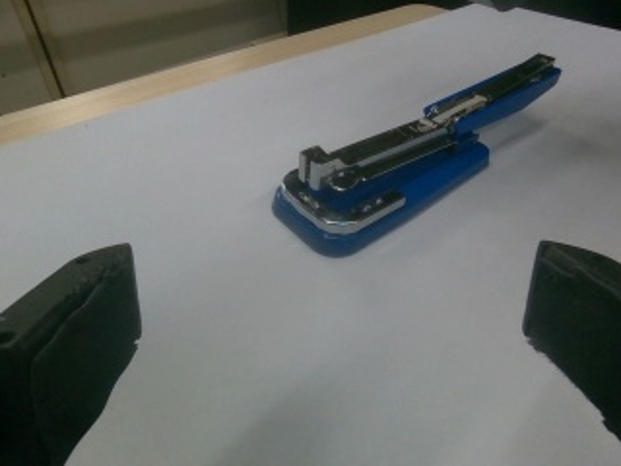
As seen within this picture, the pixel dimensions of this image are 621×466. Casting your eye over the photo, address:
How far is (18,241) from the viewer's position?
20.3 centimetres

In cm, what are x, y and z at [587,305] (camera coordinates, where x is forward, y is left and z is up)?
(7.4, -4.7, -1.2)

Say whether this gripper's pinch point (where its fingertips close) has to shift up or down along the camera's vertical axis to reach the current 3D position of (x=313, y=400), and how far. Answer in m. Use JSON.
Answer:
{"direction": "down", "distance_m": 0.054}

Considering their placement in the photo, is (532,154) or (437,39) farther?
(437,39)

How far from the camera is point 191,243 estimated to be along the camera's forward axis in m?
0.207

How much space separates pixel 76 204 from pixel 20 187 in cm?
4.3

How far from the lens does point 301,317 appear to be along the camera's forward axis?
0.579 ft

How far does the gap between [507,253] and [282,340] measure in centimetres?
11.9

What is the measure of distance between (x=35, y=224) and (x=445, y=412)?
21.3 centimetres

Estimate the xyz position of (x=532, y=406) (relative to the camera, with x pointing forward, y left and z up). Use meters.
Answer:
(0.152, -0.078, -0.061)

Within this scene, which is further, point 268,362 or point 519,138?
point 519,138

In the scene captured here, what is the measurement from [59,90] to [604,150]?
1410 millimetres

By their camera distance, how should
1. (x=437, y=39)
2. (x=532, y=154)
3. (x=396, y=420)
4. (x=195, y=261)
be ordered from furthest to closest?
(x=437, y=39) → (x=532, y=154) → (x=195, y=261) → (x=396, y=420)

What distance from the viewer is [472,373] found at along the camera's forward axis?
161mm

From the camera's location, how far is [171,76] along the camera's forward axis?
0.408 metres

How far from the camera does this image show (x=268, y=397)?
5.91 inches

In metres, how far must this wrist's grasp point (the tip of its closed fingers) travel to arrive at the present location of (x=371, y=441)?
0.071

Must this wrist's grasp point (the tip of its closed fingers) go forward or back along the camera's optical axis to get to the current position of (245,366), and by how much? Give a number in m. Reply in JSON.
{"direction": "forward", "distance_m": 0.046}

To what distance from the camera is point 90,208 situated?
0.223 metres

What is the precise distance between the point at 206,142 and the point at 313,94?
0.343 feet

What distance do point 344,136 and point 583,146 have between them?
157mm

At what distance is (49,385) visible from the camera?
2.46 inches

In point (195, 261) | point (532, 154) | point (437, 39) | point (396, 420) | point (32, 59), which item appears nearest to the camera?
point (396, 420)

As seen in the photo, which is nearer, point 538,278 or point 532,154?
point 538,278

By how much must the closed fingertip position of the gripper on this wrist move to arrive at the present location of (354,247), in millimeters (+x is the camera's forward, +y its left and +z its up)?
(90, -16, 0)

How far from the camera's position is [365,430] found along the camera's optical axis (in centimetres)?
14.3

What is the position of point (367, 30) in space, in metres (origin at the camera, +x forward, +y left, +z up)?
(0.516, -0.069, 0.248)
